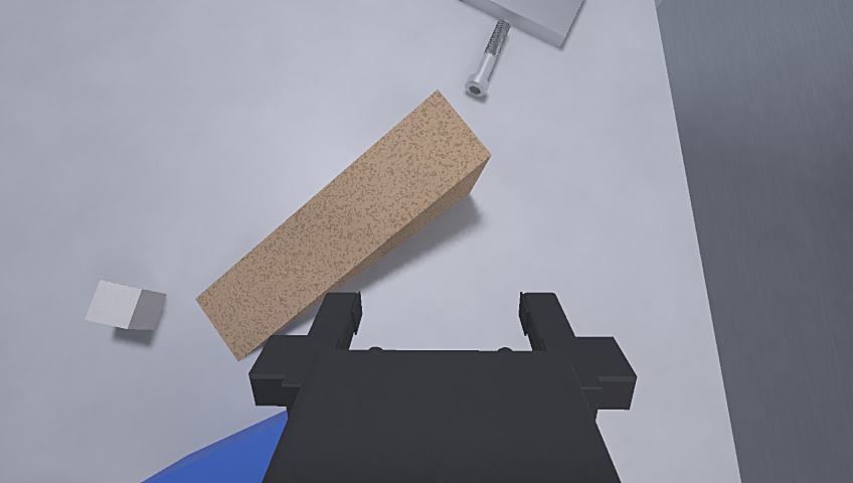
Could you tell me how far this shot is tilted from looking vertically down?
~13 deg

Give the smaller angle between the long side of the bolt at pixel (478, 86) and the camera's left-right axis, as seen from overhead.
~67 deg

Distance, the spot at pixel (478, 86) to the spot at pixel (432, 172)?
~9.3 cm

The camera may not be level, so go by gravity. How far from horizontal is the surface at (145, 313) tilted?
~90 deg

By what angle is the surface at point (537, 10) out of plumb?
~90 deg

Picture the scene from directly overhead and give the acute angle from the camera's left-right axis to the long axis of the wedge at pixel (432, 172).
~38 deg

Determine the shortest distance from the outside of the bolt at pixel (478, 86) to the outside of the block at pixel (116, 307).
~22.8 cm

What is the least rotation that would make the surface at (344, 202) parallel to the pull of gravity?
~70 deg

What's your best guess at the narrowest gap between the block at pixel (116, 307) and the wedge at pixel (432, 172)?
~1.7 cm

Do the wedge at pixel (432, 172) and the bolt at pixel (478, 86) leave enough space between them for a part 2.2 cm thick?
yes

